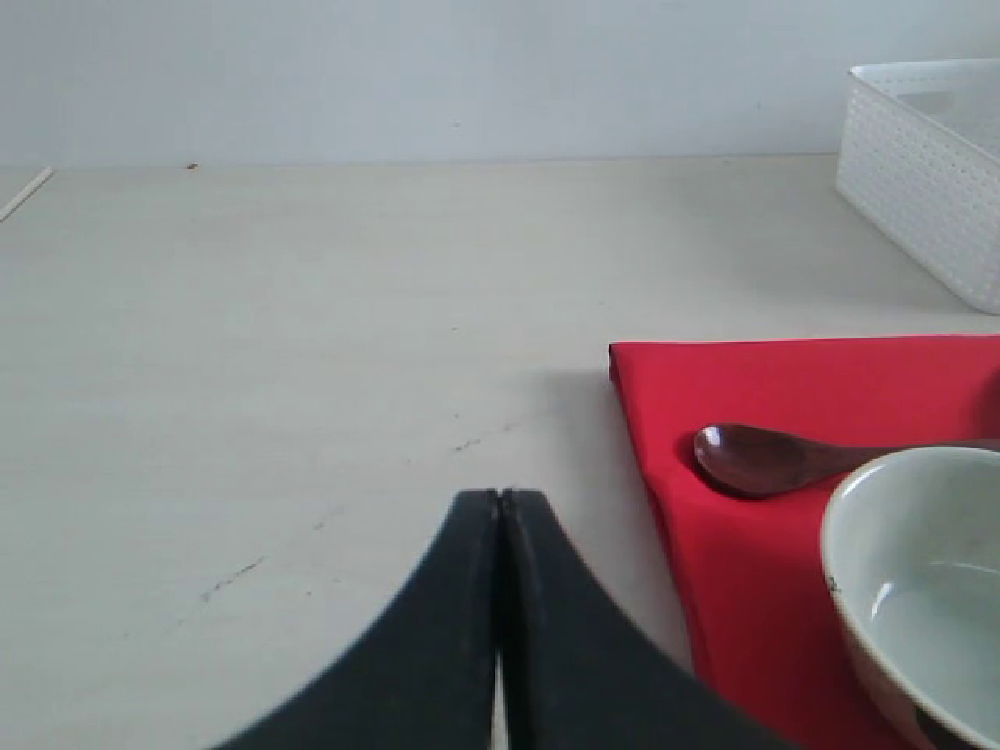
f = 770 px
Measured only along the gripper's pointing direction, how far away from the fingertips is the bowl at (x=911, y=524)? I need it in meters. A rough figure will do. About 0.15 meters
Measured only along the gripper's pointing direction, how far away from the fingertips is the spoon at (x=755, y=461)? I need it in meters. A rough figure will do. About 0.21 meters
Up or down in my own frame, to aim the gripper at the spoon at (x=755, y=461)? Down
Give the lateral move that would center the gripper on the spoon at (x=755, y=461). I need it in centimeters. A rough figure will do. 11 centimeters to the right
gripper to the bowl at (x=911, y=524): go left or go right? Right
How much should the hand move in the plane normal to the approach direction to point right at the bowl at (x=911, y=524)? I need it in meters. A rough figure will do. 0.15 meters to the right, 0.09 meters down
